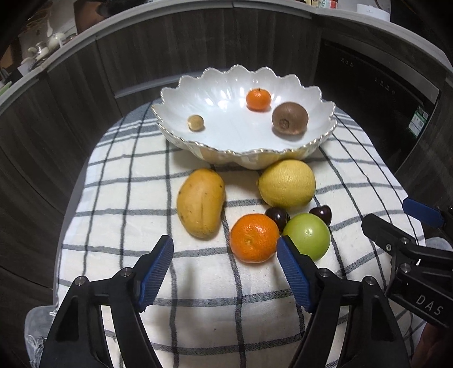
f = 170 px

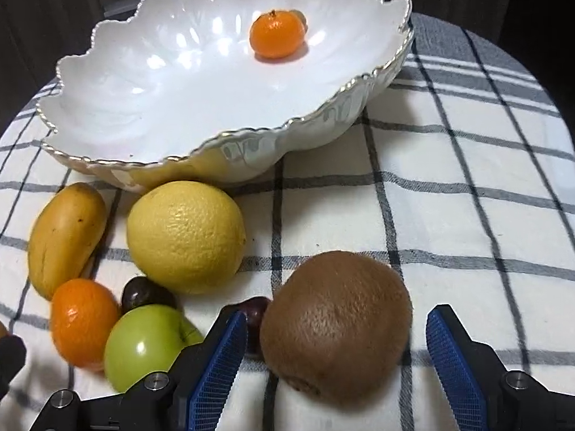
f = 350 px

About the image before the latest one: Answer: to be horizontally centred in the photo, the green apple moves left.
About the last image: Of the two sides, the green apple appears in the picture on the left.
